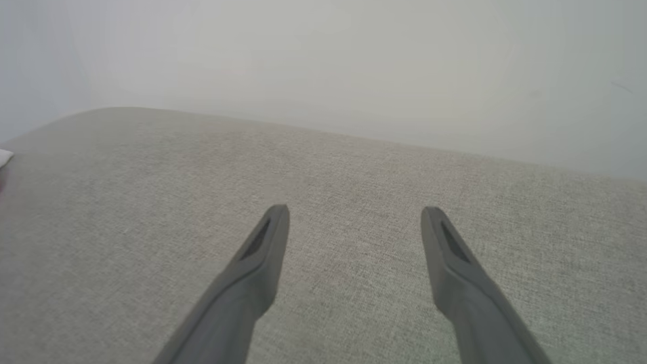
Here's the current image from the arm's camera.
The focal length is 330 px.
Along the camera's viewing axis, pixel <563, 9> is 30.1cm out.
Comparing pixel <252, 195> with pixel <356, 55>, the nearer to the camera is pixel <252, 195>.
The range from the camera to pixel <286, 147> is 31.4cm.
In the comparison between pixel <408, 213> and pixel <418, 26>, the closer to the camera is pixel <408, 213>.
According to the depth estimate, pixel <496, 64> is 35.6cm from the camera.
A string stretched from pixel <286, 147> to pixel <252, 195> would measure 8.5cm.
